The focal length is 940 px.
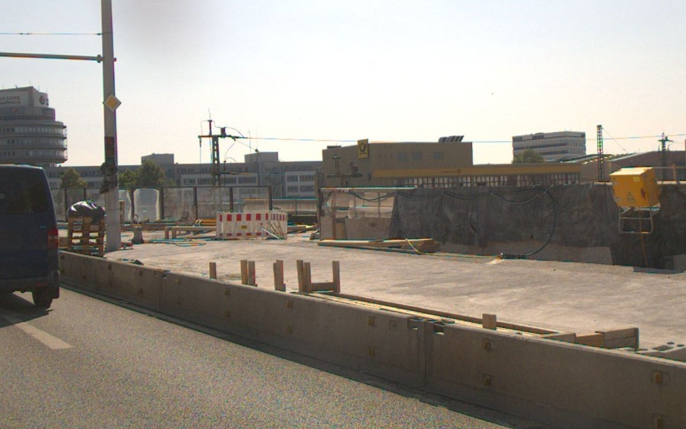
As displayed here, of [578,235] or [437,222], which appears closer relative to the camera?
[578,235]

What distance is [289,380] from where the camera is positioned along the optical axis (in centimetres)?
789

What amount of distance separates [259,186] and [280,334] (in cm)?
3553

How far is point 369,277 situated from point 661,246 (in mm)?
5381

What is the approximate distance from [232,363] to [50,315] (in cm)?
482

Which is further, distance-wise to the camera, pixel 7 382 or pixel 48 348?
pixel 48 348

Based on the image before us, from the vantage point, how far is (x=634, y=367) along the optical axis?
575 cm

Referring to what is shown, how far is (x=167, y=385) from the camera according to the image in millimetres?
7721

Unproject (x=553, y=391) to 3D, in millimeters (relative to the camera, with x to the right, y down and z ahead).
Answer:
(1394, 1119, 6287)

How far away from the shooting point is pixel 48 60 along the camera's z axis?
26.4 meters

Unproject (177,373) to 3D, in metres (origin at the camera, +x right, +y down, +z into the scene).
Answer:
(-1.47, 1.34, 8.31)

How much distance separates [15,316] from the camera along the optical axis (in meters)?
12.4

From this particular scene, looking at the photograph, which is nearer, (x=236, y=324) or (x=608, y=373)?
(x=608, y=373)

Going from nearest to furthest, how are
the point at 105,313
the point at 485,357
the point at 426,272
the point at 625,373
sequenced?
the point at 625,373 < the point at 485,357 < the point at 105,313 < the point at 426,272

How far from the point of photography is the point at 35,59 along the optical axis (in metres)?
26.2

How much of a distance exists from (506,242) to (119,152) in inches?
487

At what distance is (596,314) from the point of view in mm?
11733

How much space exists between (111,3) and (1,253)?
55.8 ft

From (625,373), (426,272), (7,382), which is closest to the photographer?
(625,373)

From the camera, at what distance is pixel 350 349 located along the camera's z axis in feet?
27.6

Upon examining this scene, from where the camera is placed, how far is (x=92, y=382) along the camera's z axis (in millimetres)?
7957

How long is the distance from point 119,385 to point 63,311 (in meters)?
5.58

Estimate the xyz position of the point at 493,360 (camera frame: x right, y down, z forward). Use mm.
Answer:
(1085, 1004, 6798)
